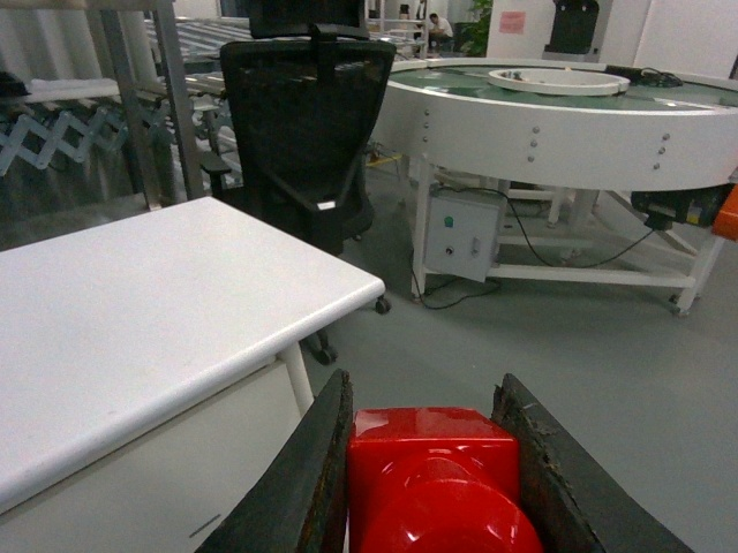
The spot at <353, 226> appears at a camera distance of 156.2 cm.
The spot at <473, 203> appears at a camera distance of 168.5 cm.
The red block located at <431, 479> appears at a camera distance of 7.2 cm.
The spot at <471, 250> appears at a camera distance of 177.7 cm.
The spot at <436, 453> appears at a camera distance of 8.0 cm.
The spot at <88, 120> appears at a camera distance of 157.2 cm.
